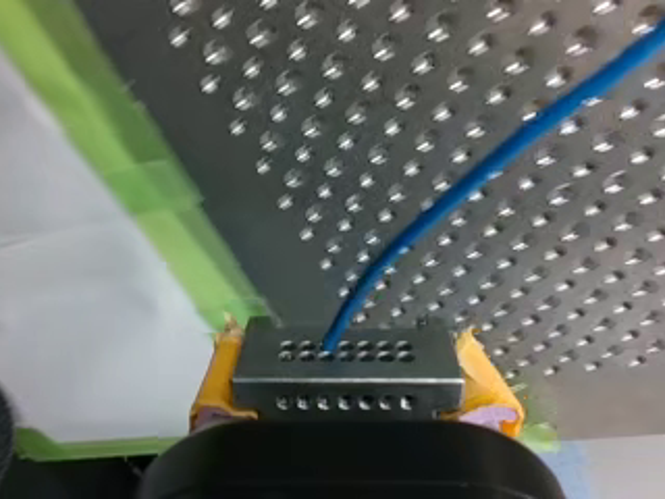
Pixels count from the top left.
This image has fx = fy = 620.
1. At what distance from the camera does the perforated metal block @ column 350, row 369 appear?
109mm
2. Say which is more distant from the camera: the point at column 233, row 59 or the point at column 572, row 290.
the point at column 572, row 290
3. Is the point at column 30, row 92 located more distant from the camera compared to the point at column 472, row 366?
yep
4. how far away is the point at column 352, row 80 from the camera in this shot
231mm
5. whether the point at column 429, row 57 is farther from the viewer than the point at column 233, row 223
nope
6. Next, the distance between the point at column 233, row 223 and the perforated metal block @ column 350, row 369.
194mm
